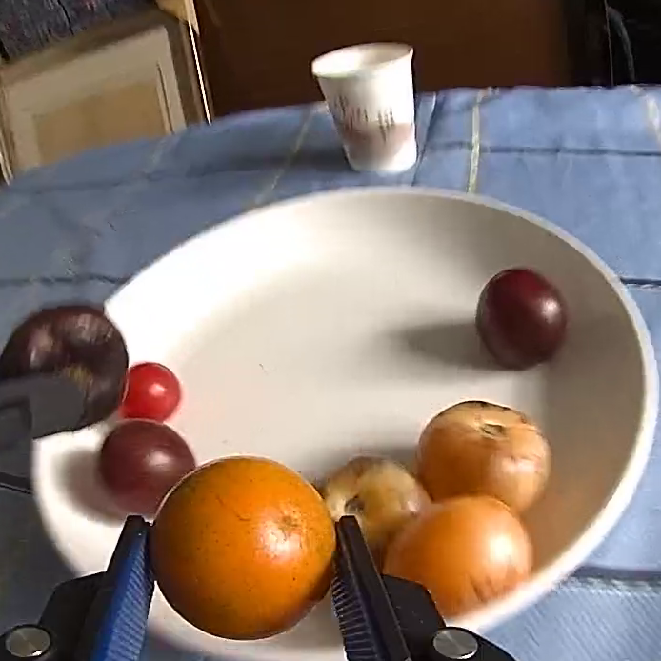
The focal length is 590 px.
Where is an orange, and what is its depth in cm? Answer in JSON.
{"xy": [242, 536], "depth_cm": 10.2}
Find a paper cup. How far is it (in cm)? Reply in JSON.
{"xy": [364, 81], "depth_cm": 35.2}
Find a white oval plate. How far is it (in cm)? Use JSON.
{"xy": [311, 326], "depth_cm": 29.2}
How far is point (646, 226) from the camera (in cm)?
28.0
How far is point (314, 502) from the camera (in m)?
0.11
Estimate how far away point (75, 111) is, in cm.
129.5
